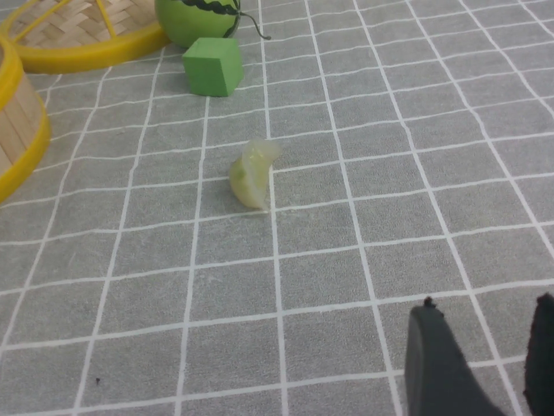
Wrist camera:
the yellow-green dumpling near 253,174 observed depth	33.1 cm
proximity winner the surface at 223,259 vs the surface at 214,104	the surface at 223,259
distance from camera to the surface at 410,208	31.3 cm
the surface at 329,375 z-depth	24.1 cm
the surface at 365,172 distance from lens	34.3 cm
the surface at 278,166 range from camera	36.0 cm
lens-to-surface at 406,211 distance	31.2 cm
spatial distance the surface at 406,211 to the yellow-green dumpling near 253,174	9.7 cm
